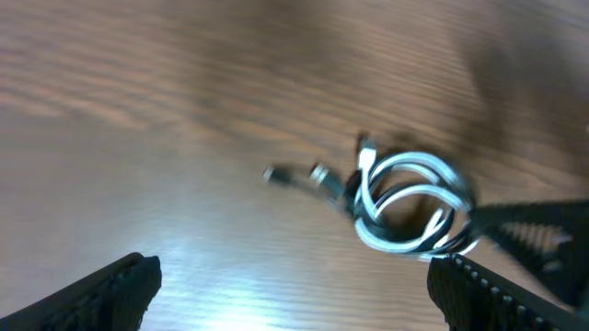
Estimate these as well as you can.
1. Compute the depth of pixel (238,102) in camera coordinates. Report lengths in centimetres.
26.4 cm
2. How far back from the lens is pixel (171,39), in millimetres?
250 mm
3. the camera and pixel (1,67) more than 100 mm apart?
Yes
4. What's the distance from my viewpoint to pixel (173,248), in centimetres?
25.4 cm
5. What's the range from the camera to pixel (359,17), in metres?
0.290 m
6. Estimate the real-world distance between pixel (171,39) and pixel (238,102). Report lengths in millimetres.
76 mm
